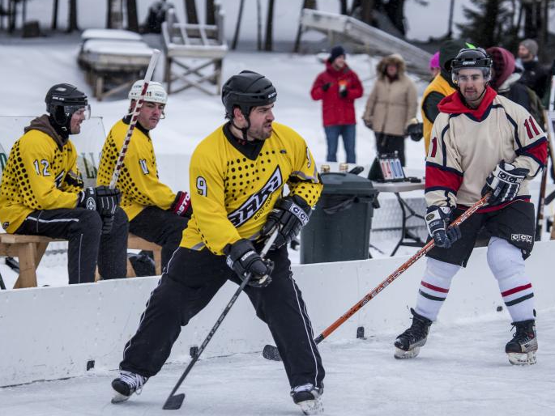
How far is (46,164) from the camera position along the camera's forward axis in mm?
12088

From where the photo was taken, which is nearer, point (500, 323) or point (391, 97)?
point (500, 323)

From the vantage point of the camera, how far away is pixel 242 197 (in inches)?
358

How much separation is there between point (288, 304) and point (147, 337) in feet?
2.02

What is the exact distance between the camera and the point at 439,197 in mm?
10968

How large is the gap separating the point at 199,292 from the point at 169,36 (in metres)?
28.9

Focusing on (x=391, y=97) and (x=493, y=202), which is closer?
(x=493, y=202)

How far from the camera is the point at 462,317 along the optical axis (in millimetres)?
13609

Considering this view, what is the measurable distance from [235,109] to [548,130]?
29.5 ft

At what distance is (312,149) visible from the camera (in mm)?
27251

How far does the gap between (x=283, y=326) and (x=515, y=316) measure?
2448 mm

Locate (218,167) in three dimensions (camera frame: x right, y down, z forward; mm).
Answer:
(-238, -164, 8887)

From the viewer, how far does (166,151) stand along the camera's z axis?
25.6m

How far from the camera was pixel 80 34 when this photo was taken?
2548 inches

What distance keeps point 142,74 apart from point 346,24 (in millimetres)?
6220

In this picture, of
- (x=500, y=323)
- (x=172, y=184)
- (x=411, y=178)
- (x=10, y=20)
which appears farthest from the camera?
(x=10, y=20)

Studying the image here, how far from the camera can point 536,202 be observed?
20.1 meters

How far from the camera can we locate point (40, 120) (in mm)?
12403

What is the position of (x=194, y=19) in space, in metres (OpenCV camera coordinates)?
(-1.80, -4.13, 48.27)

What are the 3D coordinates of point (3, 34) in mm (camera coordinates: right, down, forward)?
(-8086, -5132, 65382)

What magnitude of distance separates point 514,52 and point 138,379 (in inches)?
1573

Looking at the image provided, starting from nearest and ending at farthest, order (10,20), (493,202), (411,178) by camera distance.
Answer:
(493,202), (411,178), (10,20)
